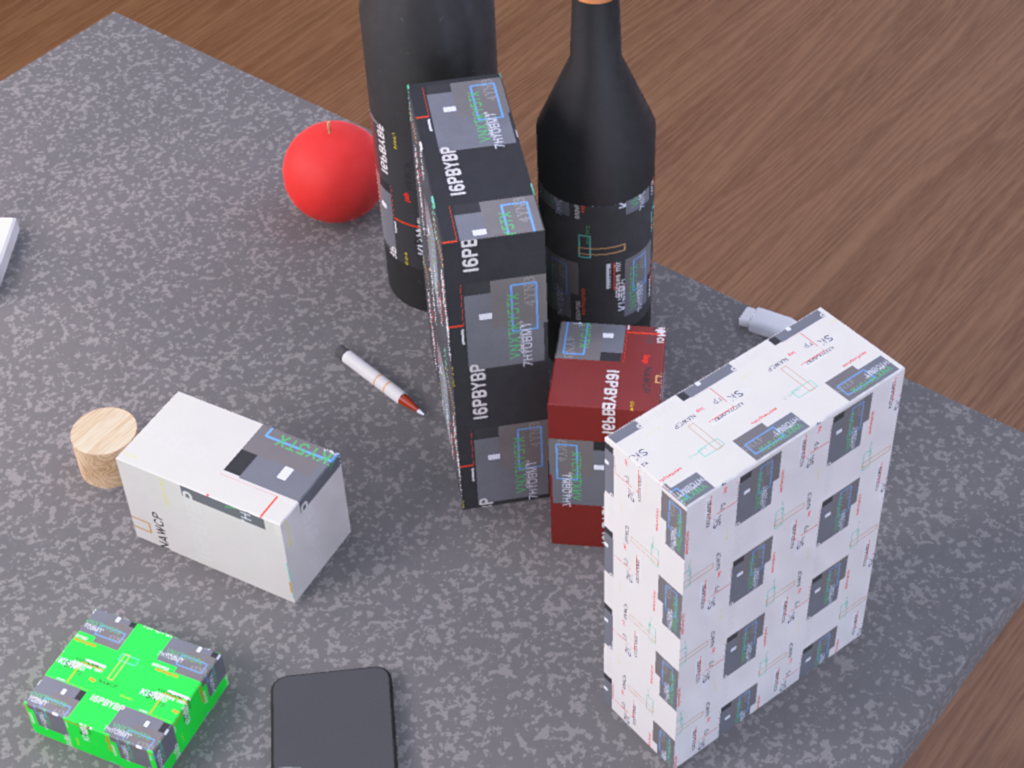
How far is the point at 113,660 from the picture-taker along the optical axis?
1.033 meters

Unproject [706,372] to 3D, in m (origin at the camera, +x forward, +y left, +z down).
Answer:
(1.230, -0.134, -0.008)

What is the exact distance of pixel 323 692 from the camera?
1039 millimetres

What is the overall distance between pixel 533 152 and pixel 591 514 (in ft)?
5.322

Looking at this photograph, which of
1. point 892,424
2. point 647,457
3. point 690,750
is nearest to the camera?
point 647,457

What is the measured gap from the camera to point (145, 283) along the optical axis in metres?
1.318

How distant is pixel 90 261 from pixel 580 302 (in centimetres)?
39.5

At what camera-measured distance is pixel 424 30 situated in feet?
3.669

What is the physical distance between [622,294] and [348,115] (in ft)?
5.372

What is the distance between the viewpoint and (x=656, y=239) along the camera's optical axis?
8.238 feet

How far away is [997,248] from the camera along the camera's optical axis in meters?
2.472

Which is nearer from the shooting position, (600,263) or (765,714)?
(765,714)

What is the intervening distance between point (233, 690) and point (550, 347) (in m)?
0.336

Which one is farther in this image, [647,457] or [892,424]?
[892,424]

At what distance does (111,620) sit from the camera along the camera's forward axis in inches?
41.51

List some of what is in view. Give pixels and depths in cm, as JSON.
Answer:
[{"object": "box", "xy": [236, 495], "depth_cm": 106.3}, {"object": "cylinder", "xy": [102, 444], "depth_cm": 115.6}]

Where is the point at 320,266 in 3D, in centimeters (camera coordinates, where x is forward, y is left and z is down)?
(132.5, 14.2, -8.7)

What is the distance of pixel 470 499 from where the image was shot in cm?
114.1
